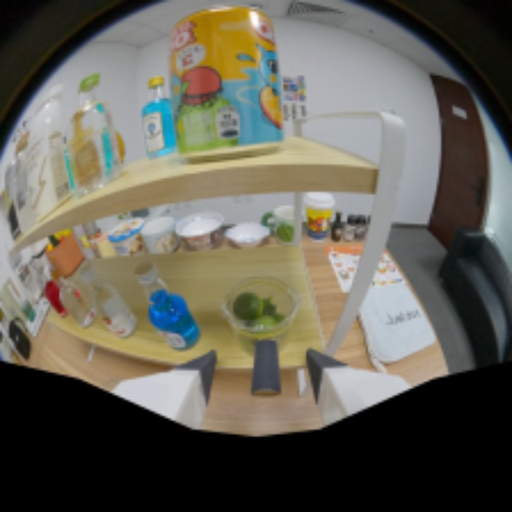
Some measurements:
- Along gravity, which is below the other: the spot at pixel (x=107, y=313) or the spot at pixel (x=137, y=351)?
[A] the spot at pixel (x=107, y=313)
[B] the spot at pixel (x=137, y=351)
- [B] the spot at pixel (x=137, y=351)
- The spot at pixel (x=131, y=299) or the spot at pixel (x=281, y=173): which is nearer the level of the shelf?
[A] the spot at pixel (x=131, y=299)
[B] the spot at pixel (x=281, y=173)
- [A] the spot at pixel (x=131, y=299)
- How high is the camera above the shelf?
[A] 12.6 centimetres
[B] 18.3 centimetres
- [B] 18.3 centimetres
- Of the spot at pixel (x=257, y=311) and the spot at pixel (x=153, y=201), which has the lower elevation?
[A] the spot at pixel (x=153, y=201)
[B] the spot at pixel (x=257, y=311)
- [B] the spot at pixel (x=257, y=311)
